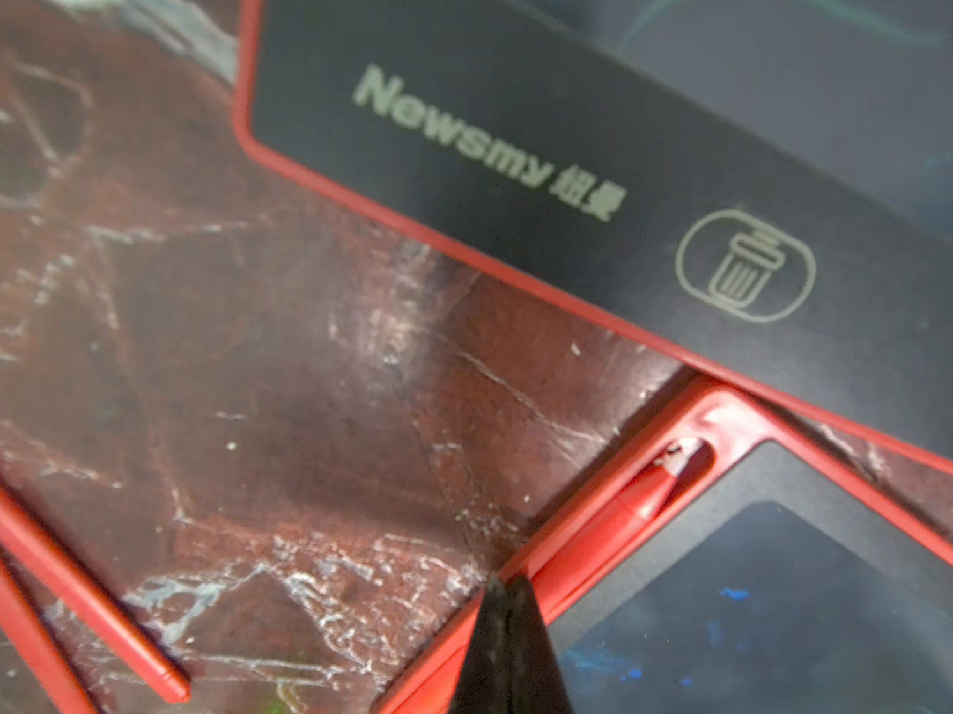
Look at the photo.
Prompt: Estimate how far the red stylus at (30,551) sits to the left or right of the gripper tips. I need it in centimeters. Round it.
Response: Approximately 11 centimeters left.

